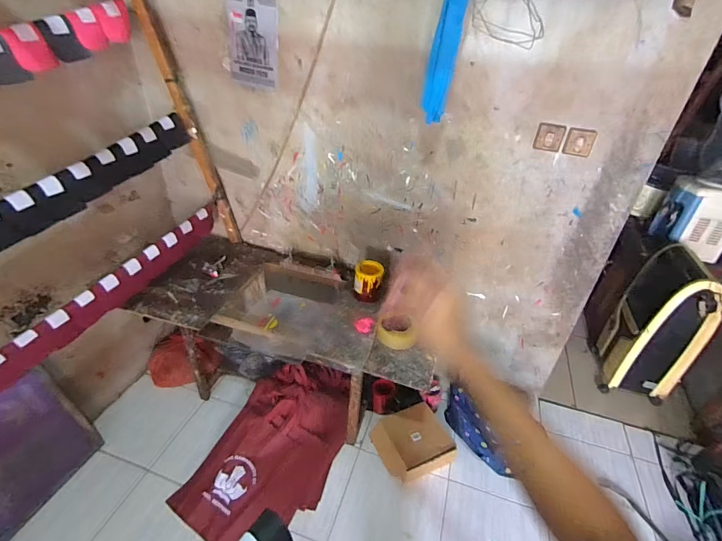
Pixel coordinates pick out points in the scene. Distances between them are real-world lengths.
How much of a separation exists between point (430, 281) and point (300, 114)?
2.882ft

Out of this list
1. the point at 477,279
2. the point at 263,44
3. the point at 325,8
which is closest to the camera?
the point at 325,8

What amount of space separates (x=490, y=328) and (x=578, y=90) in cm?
97.2

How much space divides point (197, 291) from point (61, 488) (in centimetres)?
86.8

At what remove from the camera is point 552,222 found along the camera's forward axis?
135.2 centimetres

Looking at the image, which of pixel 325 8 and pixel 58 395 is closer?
pixel 325 8

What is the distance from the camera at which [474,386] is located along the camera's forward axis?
5.872ft

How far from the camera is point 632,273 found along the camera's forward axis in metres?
2.120

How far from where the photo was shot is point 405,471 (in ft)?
5.053

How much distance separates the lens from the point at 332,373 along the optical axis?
1789 mm

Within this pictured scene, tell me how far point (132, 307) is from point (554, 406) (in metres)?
1.989

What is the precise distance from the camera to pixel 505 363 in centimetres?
172.0

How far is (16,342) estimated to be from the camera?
1.067 meters

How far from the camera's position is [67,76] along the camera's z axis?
4.304 ft

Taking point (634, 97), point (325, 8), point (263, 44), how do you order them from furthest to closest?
point (263, 44) → point (325, 8) → point (634, 97)

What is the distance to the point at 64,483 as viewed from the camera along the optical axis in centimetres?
142.8

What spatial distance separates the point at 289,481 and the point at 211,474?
31.8cm

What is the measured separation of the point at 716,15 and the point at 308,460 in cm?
188.6

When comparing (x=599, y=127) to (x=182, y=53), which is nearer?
(x=599, y=127)

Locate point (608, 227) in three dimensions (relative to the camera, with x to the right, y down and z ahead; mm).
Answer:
(846, -149, 1289)

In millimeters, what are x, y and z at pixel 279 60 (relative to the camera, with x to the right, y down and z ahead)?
(-300, -772, 1387)

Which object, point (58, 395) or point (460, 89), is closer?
point (460, 89)

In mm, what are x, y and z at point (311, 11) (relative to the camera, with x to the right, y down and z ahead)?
(-164, -866, 1260)
